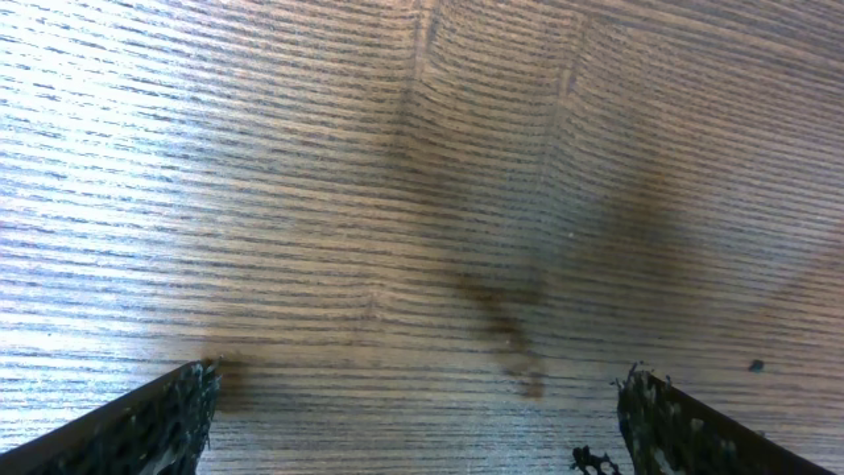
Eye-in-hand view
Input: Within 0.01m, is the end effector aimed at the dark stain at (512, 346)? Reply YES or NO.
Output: NO
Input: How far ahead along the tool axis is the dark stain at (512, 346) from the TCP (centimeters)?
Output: around 2.0cm
